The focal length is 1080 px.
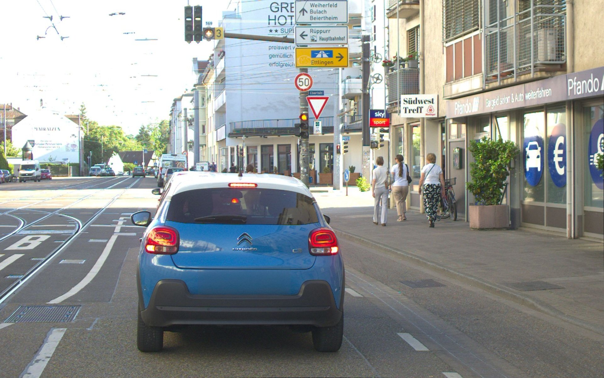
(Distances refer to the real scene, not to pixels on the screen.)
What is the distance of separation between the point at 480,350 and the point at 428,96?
64.4ft

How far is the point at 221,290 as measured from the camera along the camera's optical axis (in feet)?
27.0

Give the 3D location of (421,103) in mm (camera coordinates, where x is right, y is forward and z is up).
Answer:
(3221, 28574, 2141)

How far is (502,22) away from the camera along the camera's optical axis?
22.8 m

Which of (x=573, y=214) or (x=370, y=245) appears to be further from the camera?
(x=370, y=245)

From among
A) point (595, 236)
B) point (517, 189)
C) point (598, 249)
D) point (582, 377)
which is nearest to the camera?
point (582, 377)

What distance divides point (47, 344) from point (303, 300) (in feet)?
8.26

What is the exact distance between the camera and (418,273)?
631 inches

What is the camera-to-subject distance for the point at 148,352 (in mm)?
8427

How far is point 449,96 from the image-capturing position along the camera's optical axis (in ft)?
92.7

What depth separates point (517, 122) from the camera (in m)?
23.0

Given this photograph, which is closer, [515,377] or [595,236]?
[515,377]

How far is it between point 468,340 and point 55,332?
152 inches

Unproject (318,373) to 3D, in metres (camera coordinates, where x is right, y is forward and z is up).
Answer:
(0.14, 8.31, -1.44)

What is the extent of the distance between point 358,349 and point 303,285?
1.40m

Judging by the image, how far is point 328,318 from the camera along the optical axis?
822 cm

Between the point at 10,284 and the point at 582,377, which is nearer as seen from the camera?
the point at 582,377

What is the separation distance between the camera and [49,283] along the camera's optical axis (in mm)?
14245

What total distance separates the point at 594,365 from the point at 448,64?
20.4 metres

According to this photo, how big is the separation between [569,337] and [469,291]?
3727mm

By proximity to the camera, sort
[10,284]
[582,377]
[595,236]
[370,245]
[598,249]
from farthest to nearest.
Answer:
[370,245], [595,236], [598,249], [10,284], [582,377]

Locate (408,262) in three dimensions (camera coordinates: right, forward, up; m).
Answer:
(1.78, 17.74, -1.27)

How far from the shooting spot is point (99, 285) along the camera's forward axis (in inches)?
558
